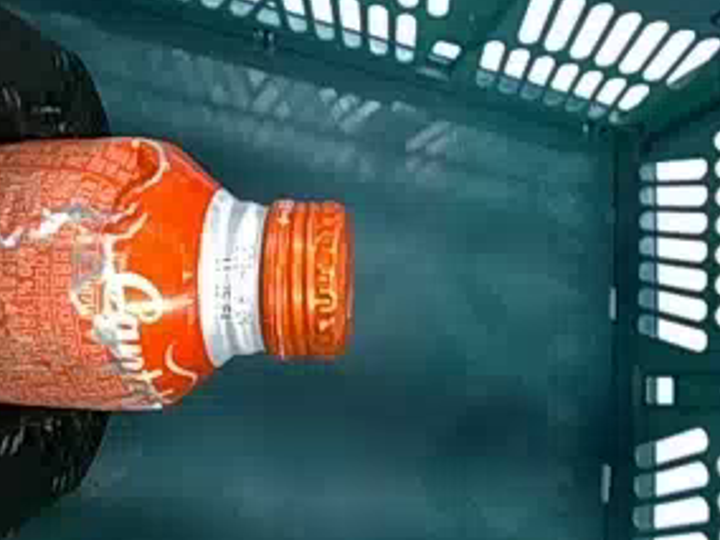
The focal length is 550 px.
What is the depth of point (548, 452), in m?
0.270
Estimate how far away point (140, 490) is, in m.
0.234
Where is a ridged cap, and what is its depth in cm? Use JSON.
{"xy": [310, 277], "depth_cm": 13.6}
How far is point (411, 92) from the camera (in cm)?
29.0
